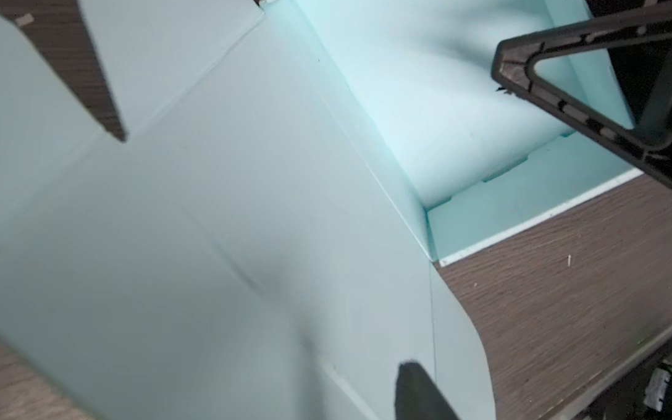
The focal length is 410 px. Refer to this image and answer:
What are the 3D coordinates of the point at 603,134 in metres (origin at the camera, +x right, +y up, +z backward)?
(0.104, 0.029, -0.169)

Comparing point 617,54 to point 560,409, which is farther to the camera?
point 560,409

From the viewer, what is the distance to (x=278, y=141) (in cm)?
15.1

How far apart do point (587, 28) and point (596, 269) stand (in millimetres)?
274

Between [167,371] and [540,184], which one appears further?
[540,184]

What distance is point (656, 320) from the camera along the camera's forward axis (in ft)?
1.45

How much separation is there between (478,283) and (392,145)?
11.7 cm

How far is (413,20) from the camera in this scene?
0.639 feet

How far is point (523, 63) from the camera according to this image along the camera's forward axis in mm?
165

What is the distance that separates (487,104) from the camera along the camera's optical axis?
0.22m

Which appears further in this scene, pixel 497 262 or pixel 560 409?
pixel 560 409

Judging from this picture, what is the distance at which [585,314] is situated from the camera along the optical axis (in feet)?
1.20

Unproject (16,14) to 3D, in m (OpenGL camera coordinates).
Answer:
(-0.115, 0.066, -0.134)

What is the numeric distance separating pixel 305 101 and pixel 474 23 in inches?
3.59

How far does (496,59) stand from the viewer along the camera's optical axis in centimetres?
16.6

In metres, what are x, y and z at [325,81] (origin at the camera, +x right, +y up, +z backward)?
(-0.005, 0.059, -0.196)

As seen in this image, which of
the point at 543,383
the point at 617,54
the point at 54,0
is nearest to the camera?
the point at 54,0

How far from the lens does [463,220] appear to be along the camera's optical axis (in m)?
0.23

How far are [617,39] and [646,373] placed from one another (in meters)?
0.36

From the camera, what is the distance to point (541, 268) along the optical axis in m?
0.33

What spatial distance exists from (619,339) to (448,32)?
1.094 feet

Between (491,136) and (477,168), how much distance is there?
18mm

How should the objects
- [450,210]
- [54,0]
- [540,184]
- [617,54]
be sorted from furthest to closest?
[450,210]
[540,184]
[617,54]
[54,0]
